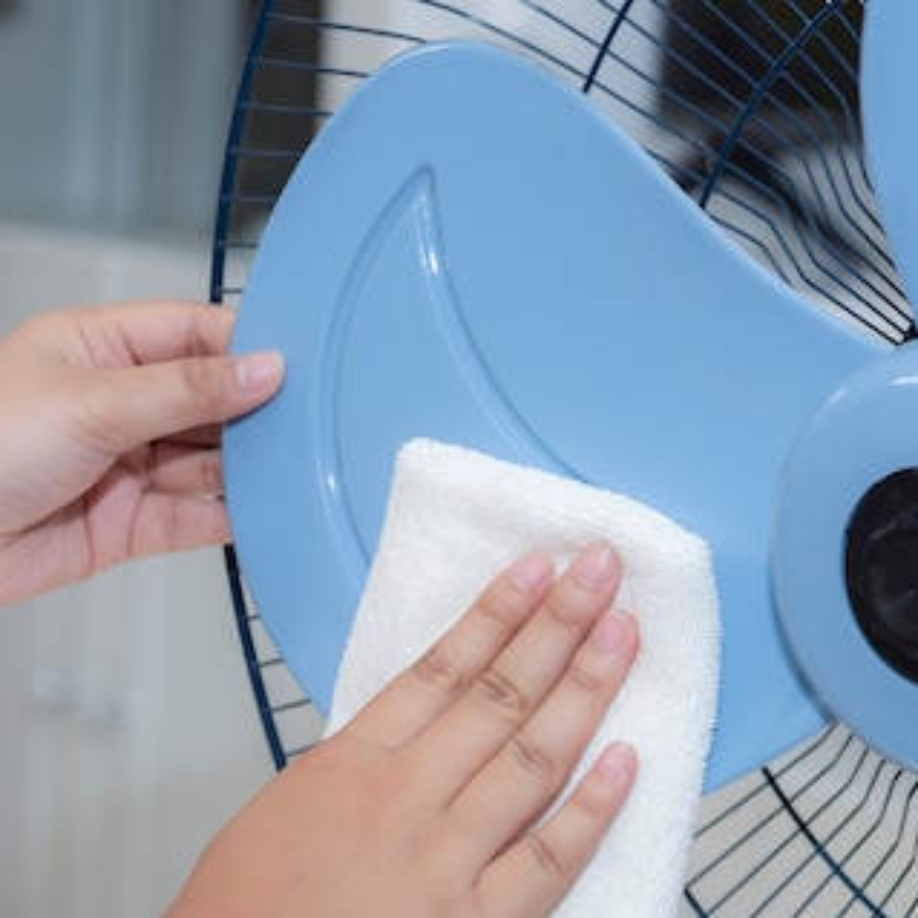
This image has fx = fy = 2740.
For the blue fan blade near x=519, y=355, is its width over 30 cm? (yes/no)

No.

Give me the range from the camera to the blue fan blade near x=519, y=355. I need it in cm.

76.5

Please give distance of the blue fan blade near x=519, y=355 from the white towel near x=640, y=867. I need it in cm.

14.6

